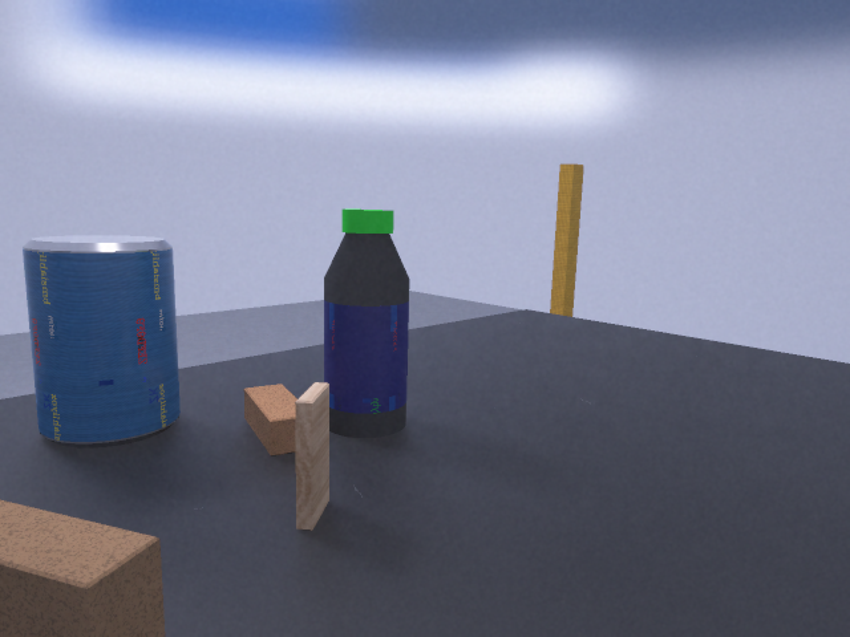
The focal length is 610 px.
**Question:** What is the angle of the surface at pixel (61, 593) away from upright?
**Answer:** 0 degrees.

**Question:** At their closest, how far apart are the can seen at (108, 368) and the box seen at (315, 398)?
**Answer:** 121 mm.

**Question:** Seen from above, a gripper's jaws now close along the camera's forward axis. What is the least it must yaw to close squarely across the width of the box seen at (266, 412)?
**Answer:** 62 degrees.

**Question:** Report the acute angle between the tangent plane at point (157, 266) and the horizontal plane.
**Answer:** 90 degrees.

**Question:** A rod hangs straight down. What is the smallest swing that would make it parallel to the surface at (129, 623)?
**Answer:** 0 degrees.

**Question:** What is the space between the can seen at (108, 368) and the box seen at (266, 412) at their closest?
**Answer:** 38 mm.

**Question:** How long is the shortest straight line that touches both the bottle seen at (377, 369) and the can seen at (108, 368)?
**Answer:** 86 mm.

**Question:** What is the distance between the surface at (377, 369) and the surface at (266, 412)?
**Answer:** 65 mm.

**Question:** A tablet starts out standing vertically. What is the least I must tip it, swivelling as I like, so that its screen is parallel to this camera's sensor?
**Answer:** 11 degrees.

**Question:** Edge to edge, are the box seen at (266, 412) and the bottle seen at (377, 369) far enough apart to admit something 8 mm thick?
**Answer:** Yes.

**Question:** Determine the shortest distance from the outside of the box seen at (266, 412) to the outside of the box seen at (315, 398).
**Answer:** 56 mm.

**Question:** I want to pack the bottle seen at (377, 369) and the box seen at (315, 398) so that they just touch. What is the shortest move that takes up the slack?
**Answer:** 77 mm.

